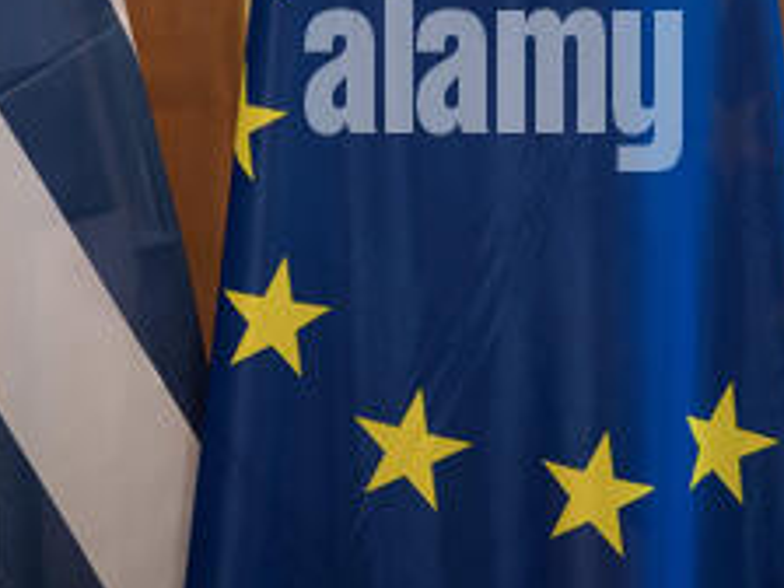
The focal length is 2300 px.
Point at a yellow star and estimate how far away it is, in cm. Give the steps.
Pixel: (411, 449)
Edges: (400, 421), (435, 509)
Size in the image = sqrt((435 - 400)^2 + (509 - 421)^2) = 95 px
Actual size ≈ 8.9 cm
Depth = focal length * actual size / size in the image = 2300 * 8.9 / 95 = 215.5 cm
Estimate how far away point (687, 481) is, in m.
2.176
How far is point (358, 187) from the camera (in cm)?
218.5
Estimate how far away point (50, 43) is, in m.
2.188
